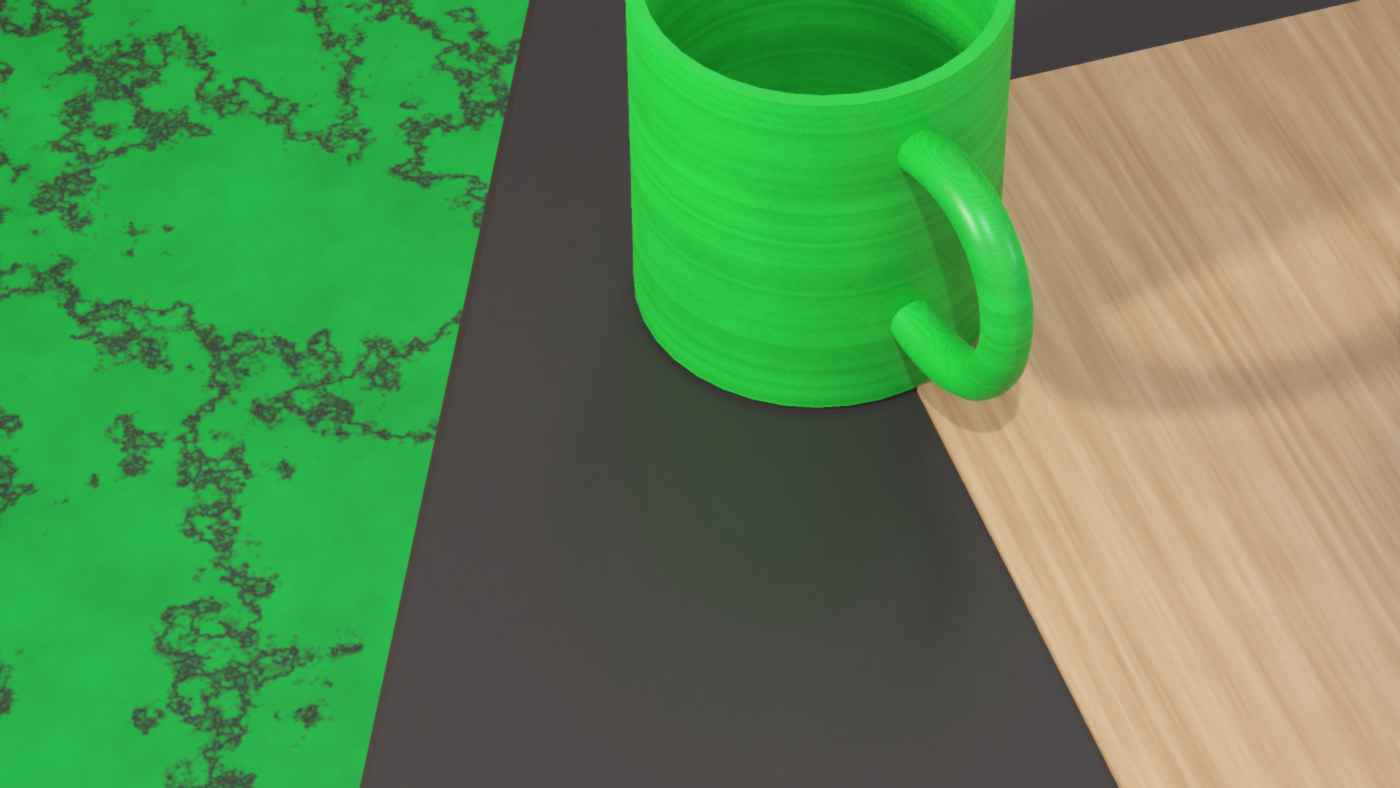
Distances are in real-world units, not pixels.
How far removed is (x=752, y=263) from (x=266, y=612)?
124.0 cm

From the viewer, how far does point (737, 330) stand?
74.2cm

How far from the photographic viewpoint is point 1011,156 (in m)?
0.80

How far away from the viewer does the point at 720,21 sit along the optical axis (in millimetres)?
766

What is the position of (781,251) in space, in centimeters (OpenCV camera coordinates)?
(1.6, -2.7, 72.2)

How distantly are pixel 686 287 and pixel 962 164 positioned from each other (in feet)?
0.24

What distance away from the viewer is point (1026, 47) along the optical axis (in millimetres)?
829

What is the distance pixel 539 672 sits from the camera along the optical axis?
2.321 feet

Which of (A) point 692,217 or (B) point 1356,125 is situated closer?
(A) point 692,217

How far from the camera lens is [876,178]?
0.71 m

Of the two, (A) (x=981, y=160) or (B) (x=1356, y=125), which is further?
(B) (x=1356, y=125)

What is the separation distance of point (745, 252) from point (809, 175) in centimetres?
2.6

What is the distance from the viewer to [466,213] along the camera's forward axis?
2142 mm

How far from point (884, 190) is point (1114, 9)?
146mm

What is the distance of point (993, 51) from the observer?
27.90 inches

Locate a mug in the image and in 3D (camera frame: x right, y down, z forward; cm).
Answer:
(827, 196), at (2.4, -3.7, 71.1)

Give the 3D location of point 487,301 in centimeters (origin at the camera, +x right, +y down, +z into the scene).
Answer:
(-4.4, -1.9, 77.6)

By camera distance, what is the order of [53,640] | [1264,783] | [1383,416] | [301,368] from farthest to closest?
[301,368] > [53,640] > [1383,416] > [1264,783]
